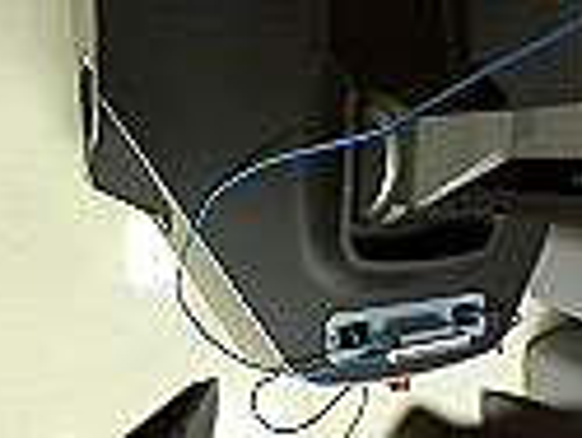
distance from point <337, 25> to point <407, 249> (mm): 263
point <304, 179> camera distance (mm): 414
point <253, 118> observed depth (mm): 402
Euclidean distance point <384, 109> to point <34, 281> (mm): 589
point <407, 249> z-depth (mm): 481
